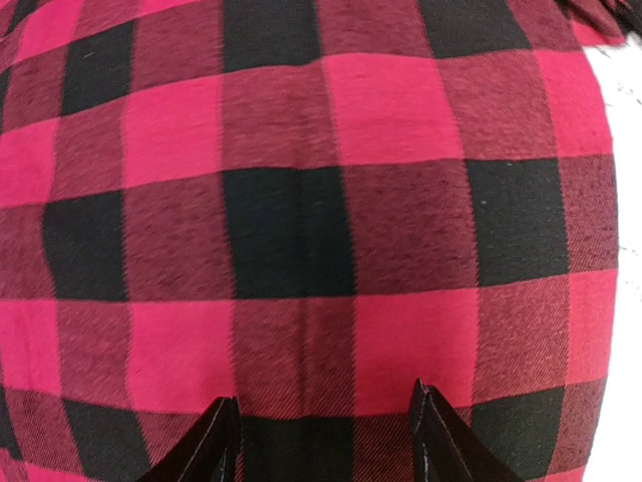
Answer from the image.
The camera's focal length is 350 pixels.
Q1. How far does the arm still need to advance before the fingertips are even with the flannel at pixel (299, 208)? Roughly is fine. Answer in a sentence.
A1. The approach depth from the fingertips to the flannel at pixel (299, 208) is about 3 cm.

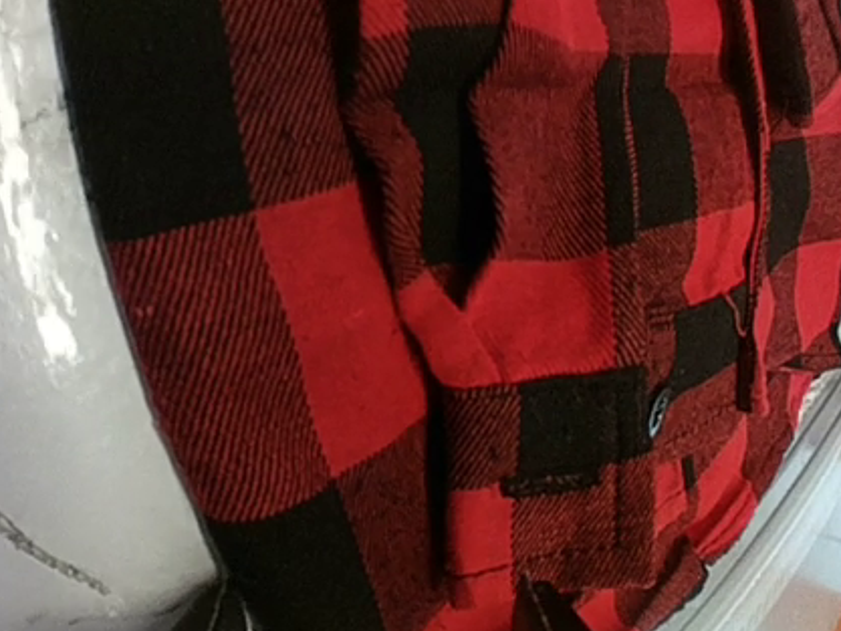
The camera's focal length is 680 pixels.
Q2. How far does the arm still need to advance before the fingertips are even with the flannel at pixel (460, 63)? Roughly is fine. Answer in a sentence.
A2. The approach depth from the fingertips to the flannel at pixel (460, 63) is about 3 cm.

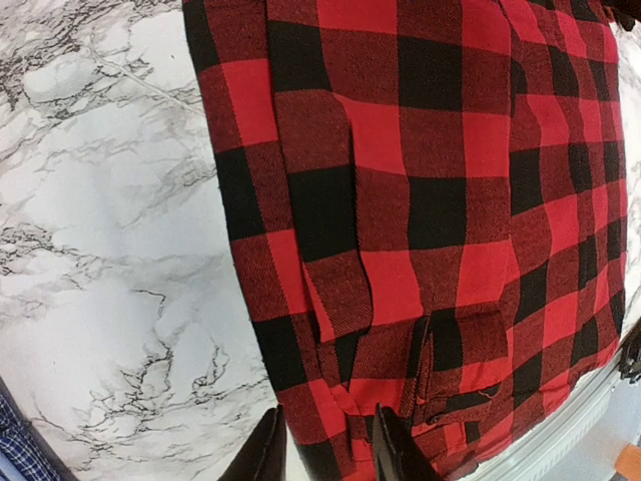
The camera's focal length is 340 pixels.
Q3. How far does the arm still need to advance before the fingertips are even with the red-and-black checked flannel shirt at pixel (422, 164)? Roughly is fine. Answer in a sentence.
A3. The approach depth from the fingertips to the red-and-black checked flannel shirt at pixel (422, 164) is about 10 cm.

